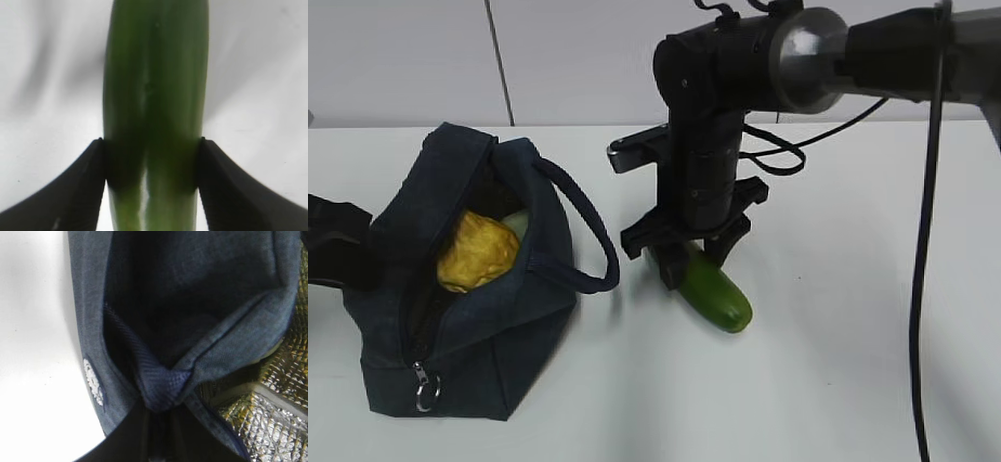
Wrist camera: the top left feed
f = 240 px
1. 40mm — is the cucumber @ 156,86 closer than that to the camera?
no
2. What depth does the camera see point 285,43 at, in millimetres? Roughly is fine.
146mm
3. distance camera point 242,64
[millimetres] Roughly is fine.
150mm
